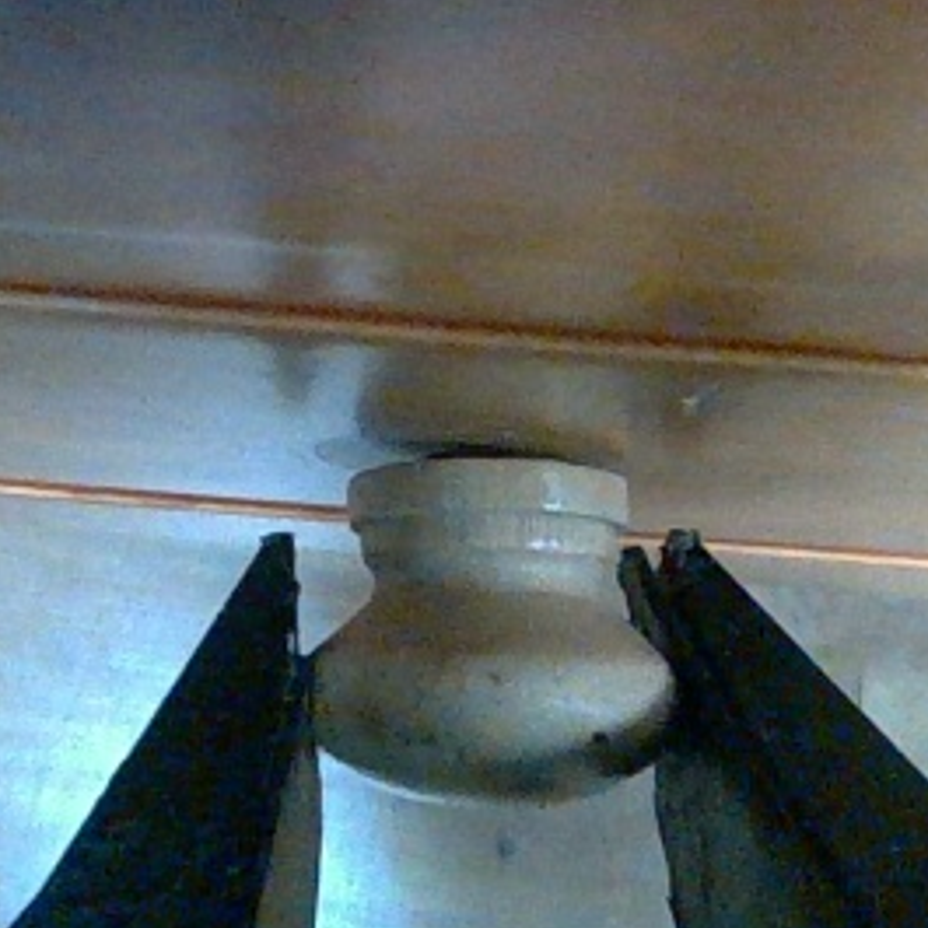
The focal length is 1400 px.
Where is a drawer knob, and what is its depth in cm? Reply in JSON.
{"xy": [495, 635], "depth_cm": 8.2}
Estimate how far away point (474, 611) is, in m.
0.084
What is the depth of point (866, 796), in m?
0.073
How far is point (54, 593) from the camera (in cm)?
41.2
